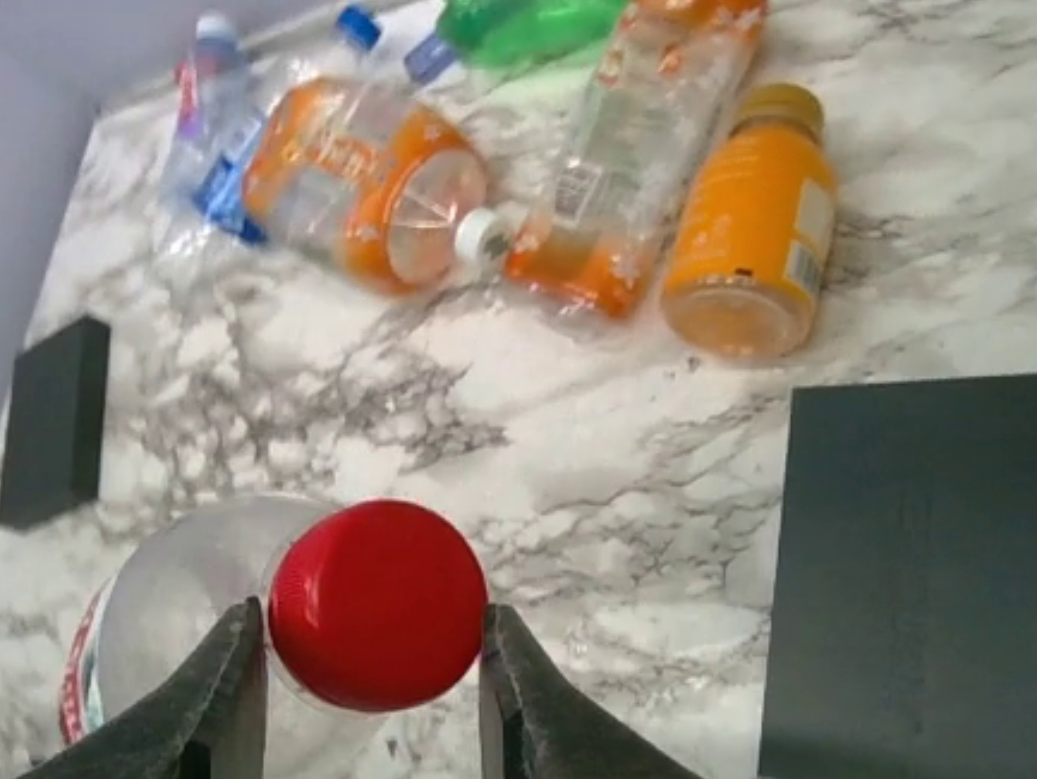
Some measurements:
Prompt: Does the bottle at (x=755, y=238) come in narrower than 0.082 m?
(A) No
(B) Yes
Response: B

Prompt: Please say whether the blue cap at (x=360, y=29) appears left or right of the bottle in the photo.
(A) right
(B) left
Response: B

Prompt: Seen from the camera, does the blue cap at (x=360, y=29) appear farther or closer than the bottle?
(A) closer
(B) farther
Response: B

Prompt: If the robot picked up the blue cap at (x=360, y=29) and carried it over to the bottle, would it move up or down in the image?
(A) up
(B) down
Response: B

